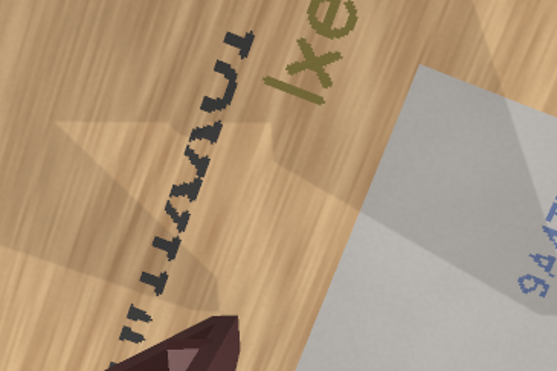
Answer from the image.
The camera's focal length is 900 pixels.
What's the z-distance of the spot at pixel (330, 298) from the camera?
=> 0.146 metres
What's the z-distance of the spot at pixel (5, 5) from the camera?
=> 0.137 metres
The spot at pixel (330, 298), left of the hand or right of it?
=> left
How far to the left or right of where the gripper is pointing is the spot at pixel (5, 5)?
=> left: 0.061 metres
